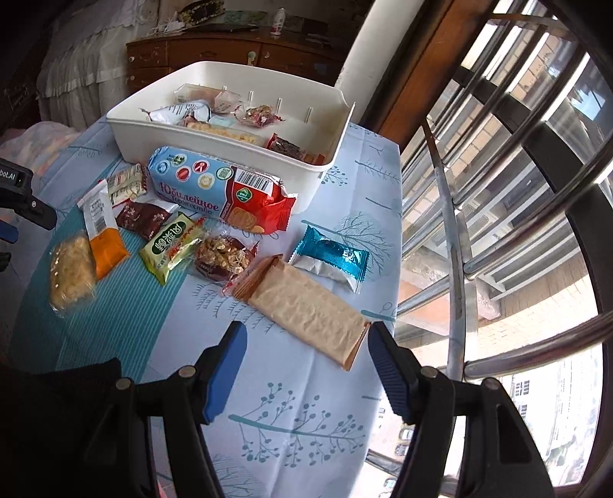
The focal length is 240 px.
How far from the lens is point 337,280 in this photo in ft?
0.83

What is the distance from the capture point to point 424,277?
1134 mm

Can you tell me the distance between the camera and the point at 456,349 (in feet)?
0.62

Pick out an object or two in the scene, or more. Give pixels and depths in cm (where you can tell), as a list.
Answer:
- nut bar [222,257]: 20.1 cm
- long cracker pack [307,307]: 21.7 cm
- white bin [230,149]: 19.9 cm
- teal pack [330,261]: 24.0 cm
- blue-and-red biscuit roll [218,192]: 20.2 cm
- wooden dresser [230,50]

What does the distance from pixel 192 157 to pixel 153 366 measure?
207 millimetres

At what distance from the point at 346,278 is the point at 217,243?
135 mm

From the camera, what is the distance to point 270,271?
0.23 m

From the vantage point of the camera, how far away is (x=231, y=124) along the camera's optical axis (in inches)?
12.78

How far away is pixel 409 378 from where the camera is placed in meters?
0.07

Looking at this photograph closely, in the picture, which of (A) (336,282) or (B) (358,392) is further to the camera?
(A) (336,282)

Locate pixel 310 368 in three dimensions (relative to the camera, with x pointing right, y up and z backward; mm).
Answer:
(3, -99, -206)

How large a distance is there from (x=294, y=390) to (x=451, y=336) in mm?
167

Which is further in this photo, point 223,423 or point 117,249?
point 117,249

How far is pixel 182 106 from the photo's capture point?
0.21 metres

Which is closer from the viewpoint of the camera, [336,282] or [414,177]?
[336,282]

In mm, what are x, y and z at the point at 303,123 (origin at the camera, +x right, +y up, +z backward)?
(-6, 261, -380)

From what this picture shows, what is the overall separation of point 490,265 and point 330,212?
206mm

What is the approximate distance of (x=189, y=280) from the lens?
212mm
